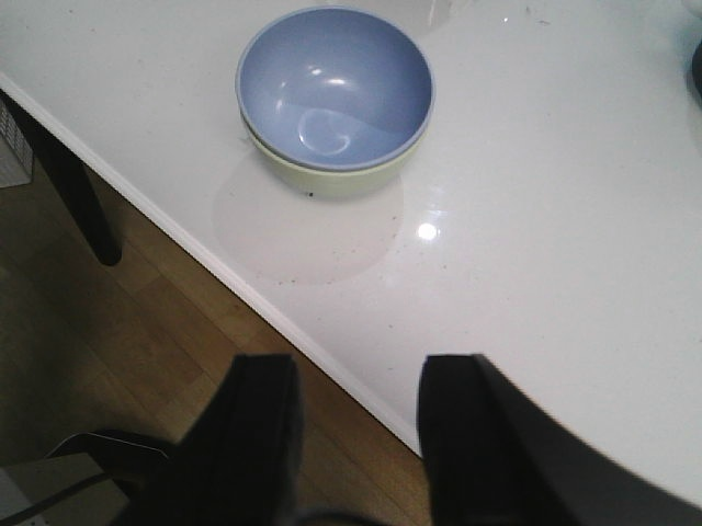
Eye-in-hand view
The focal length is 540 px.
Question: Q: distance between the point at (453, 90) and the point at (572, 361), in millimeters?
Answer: approximately 251 mm

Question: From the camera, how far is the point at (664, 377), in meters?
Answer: approximately 0.350 m

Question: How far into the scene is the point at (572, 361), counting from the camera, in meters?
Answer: approximately 0.352 m

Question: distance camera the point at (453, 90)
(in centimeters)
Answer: approximately 47.6 cm

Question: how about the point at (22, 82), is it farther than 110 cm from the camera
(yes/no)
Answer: no

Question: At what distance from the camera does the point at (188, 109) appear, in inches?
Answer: approximately 17.7 in

